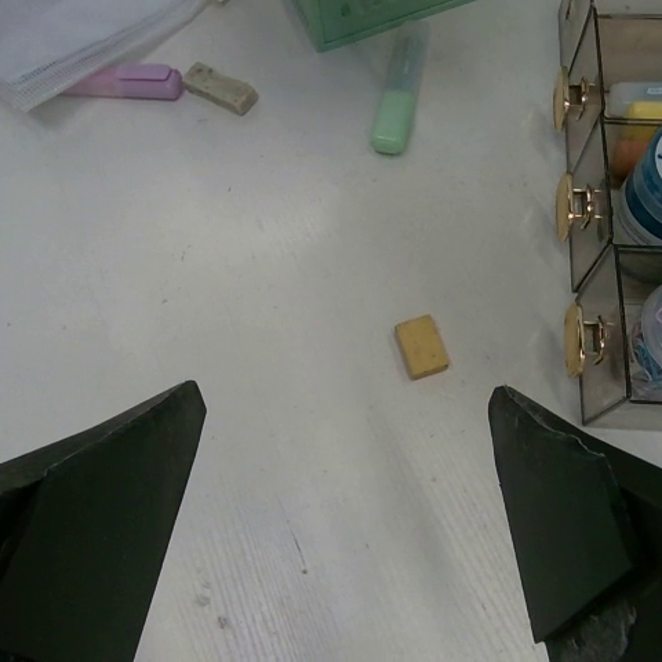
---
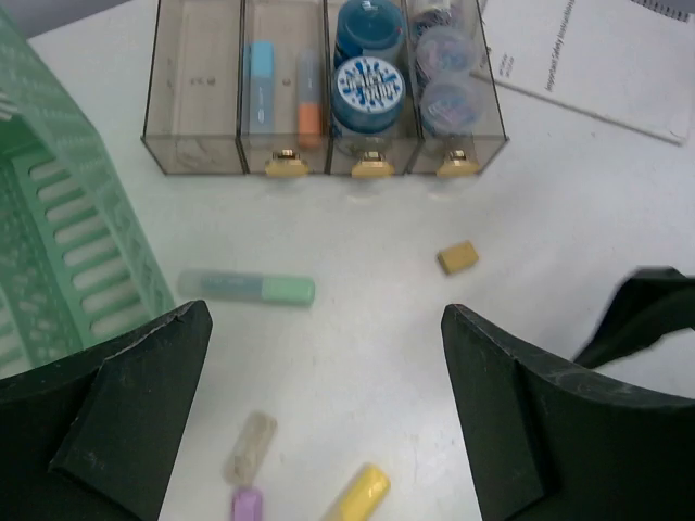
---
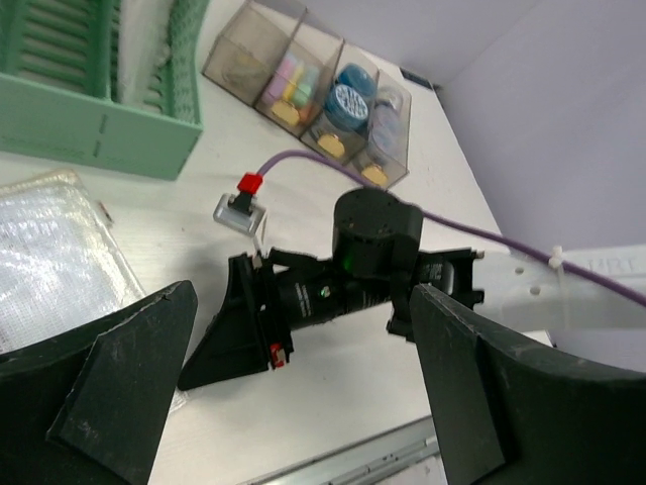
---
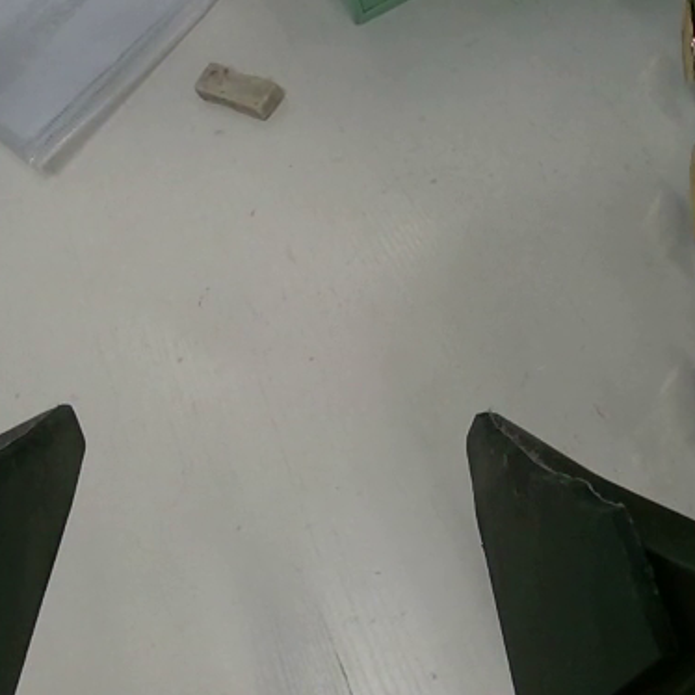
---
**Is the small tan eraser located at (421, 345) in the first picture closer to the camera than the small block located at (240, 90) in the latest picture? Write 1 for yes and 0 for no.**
1

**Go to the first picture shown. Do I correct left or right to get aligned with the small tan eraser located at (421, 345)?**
right

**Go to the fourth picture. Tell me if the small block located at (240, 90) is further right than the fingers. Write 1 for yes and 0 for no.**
0

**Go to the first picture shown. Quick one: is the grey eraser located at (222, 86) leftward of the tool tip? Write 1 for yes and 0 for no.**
1

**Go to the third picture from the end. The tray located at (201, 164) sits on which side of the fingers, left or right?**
left

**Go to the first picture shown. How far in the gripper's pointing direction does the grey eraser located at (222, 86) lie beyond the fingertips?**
30 cm

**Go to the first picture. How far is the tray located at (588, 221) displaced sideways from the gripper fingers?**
13 cm to the right

